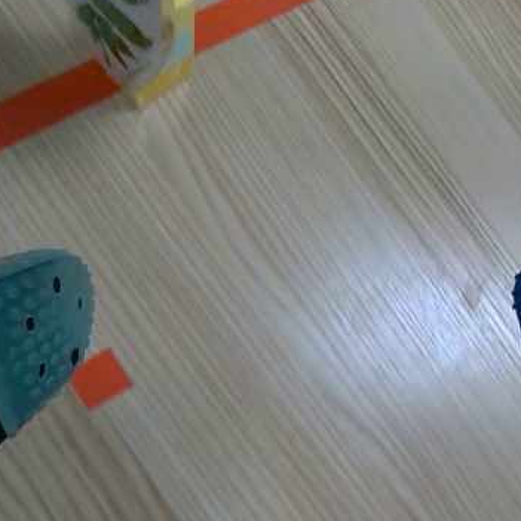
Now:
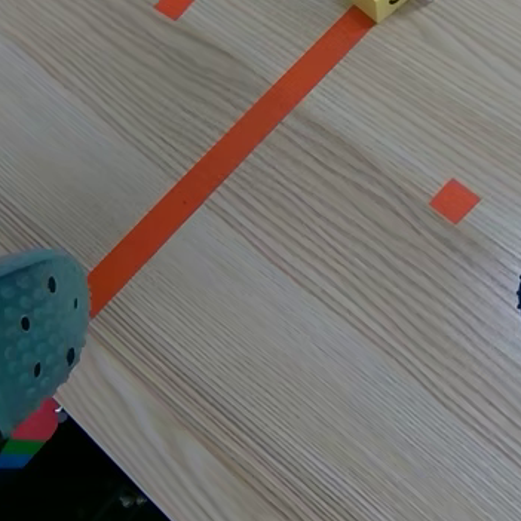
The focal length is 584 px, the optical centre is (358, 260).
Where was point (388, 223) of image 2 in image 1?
hidden
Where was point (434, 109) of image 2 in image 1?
[122, 246]
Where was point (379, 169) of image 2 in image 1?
hidden
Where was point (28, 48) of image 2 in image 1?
out of view
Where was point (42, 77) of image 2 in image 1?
out of view
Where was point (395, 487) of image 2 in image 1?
out of view
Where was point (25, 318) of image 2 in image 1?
on the gripper
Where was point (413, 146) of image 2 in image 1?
hidden
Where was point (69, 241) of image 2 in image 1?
out of view
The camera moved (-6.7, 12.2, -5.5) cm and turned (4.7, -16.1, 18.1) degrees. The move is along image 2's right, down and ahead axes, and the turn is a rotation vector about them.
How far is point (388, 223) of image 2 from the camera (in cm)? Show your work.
In image 1: hidden, so can't triangulate
Depth by eye ≈ 30.9 cm
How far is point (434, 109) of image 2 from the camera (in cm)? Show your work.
In image 1: (122, 246)
Lens distortion: small
Corrected for the turn = (122, 246) rotated by (-4.7, 16.1, -18.1) degrees = (308, 338)
Shift in y = 338 - 109 = 229 px
Pixels from centre = 338 - 260 = 78 px
Depth = (focal length · move down - pixels from centre · move ahead) / shift = (584 · 12.2 - 78 · (-5.5)) / 229 = (7124.8 - (-429)) / 229 = 7553.8 / 229 = 33.0 cm
